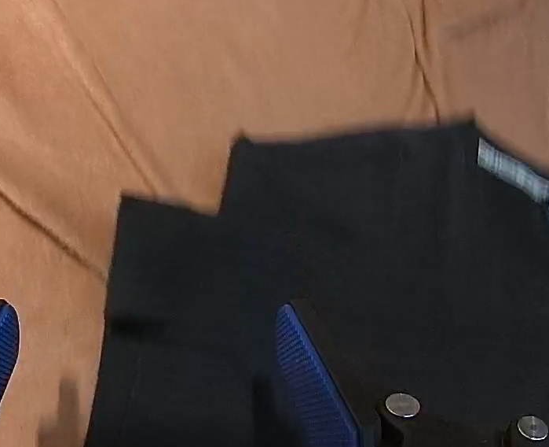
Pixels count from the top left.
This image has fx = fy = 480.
For my depth test, please say which of pixel [368, 109] and pixel [14, 54] is the farther object. Tell me briefly.
It's pixel [368, 109].
depth from camera for pixel [213, 405]
Report lengths in centimeters. Tell me briefly.
17.8 cm from the camera.
How far from the camera would you say pixel [254, 328] is in centimeters? Tell me briefly.
About 19.6 cm.
Are the camera and pixel [430, 245] separated by more than 10 cm? (yes/no)
yes
how far between pixel [254, 328] and pixel [14, 54]
Report lengths in centimeters. Tell me briefly.
The distance is about 16.9 cm.
quick q: pixel [547, 195] under 70 cm from the cam? (yes/no)
yes
For this image, determine the depth of pixel [389, 43]. Report lengths in centimeters. Tell me briefly.
Approximately 31.0 cm.
